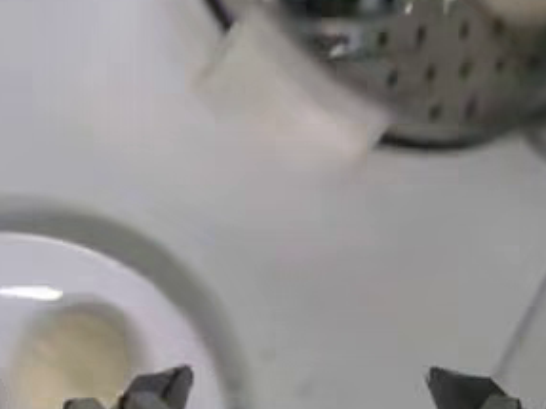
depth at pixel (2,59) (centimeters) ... 41.1
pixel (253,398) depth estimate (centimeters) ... 43.1
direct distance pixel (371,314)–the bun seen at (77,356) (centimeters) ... 21.0
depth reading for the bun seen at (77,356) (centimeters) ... 40.2
